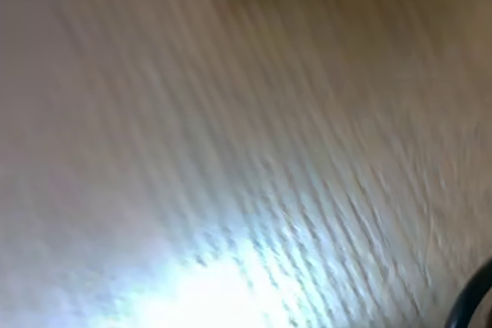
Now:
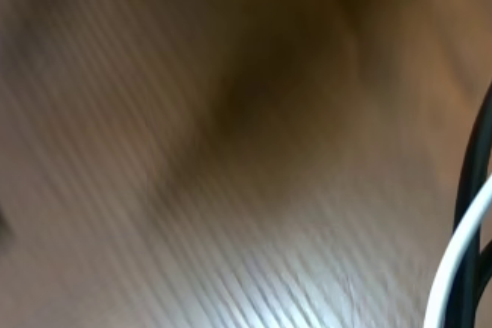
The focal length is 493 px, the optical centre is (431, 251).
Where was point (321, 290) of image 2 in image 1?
[390, 206]
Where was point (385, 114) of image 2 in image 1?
out of view
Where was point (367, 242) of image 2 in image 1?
[457, 158]
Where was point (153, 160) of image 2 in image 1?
[197, 10]
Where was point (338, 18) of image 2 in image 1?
out of view
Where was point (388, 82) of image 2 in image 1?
out of view
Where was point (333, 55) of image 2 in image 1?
out of view
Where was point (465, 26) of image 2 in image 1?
out of view
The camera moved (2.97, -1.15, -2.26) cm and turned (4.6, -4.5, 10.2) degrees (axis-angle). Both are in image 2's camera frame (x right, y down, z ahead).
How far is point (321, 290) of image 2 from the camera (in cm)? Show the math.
In image 1: (390, 206)
Lens distortion: small
Corrected for the turn = (390, 206) rotated by (-4.6, 4.5, -10.2) degrees = (425, 250)
Disparity in x = 425 - 321 = 104 px
Pixels from centre = 425 - 431 = -6 px
Depth = (focal length * move right - pixels from centre * move ahead) / disparity = (493 * 2.97 - (-6) * (-2.26)) / 104 = (1464.21 - 13.56) / 104 = 1450.65 / 104 = 13.9 cm
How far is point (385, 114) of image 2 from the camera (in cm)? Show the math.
In image 1: out of view, so can't triangulate
Depth ~ 13.8 cm
